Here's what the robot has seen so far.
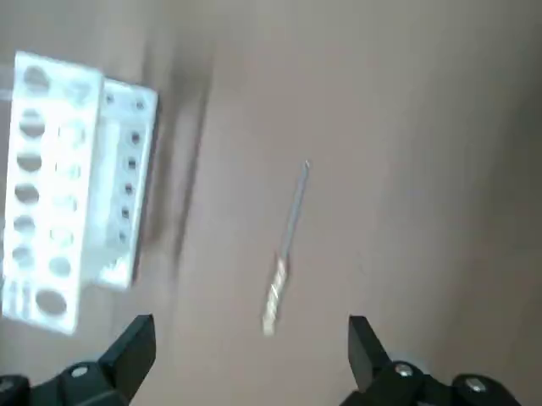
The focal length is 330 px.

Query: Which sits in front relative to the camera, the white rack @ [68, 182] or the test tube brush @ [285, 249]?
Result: the white rack
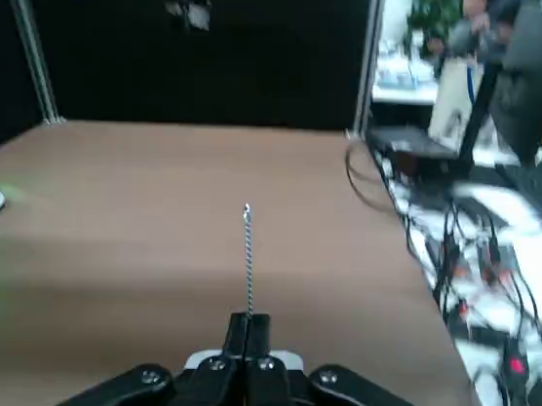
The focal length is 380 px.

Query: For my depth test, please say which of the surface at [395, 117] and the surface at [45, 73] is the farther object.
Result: the surface at [395, 117]
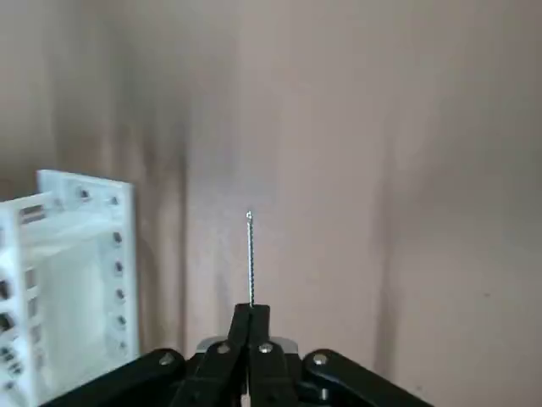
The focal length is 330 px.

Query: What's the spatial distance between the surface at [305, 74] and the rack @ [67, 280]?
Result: 21.6 centimeters
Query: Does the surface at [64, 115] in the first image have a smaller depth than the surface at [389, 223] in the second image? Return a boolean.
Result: true
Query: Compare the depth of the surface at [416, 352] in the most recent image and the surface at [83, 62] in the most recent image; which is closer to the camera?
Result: the surface at [416, 352] in the most recent image
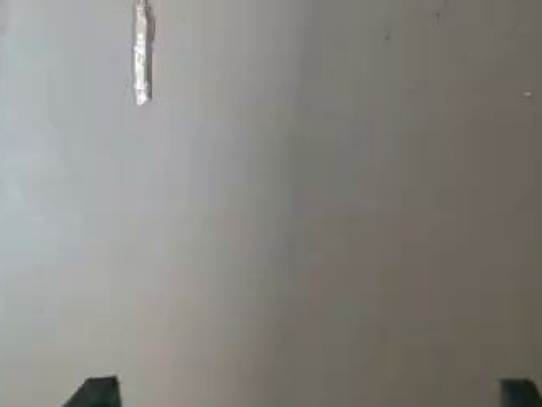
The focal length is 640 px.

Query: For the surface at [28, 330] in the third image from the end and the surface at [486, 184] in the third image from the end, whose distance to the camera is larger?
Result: the surface at [486, 184] in the third image from the end
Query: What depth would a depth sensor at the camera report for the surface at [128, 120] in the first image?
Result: 30.4 centimeters
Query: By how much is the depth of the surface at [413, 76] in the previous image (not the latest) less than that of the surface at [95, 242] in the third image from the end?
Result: 60.3 centimeters
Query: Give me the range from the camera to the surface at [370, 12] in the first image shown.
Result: 29.9 centimeters
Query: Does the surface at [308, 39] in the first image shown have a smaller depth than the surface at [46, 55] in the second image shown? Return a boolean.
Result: true
